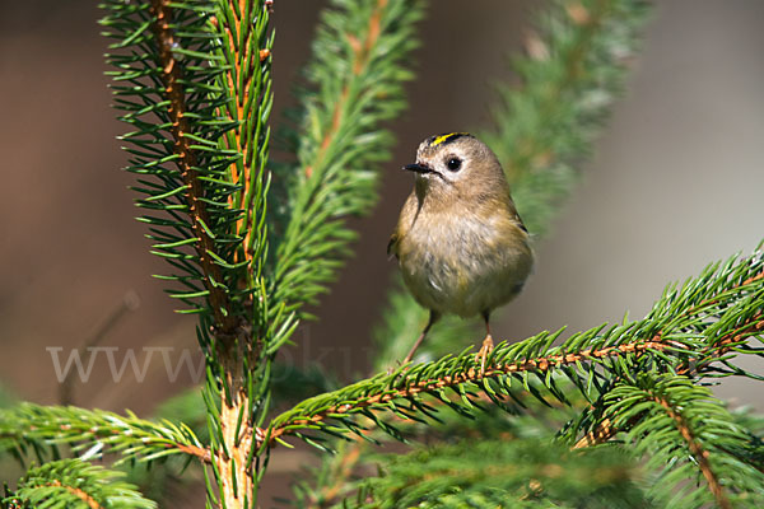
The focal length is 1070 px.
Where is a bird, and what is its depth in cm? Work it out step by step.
Pixel: (461, 234)
Edge pixels: (453, 132), (481, 372)
Size in pixels = sqrt((481 - 453)^2 + (372 - 132)^2) = 242 px
Physical size ≈ 8.7 cm
Depth = focal length * physical size / size in pixels = 1070 * 8.7 / 242 = 38.5 cm
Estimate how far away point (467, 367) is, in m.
0.274
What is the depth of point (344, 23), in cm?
33.8
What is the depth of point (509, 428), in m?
0.324
